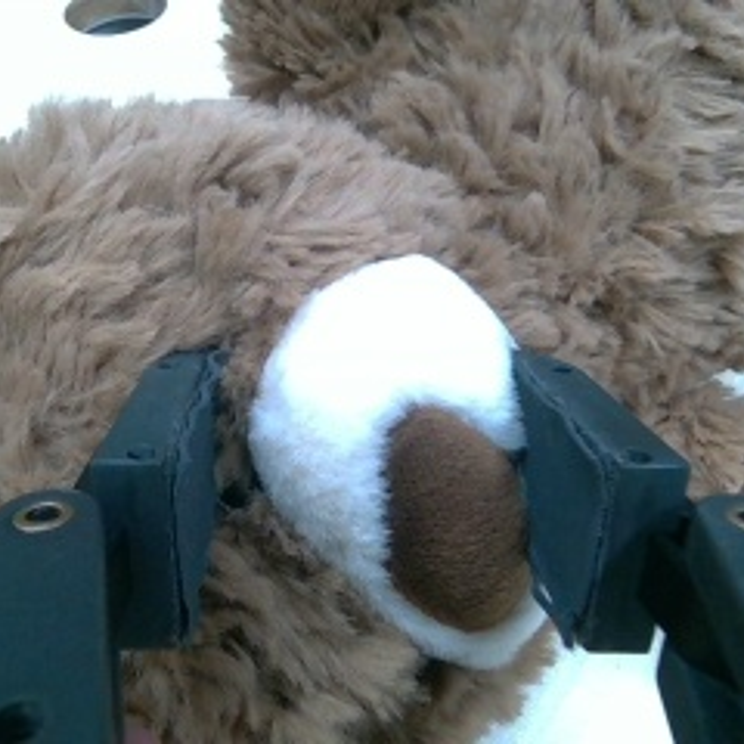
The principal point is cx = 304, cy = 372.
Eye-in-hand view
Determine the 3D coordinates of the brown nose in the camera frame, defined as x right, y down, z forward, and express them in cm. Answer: [1.8, 1.7, 8.1]
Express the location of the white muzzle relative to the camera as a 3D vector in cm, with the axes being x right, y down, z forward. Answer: [1.0, 0.6, 8.1]
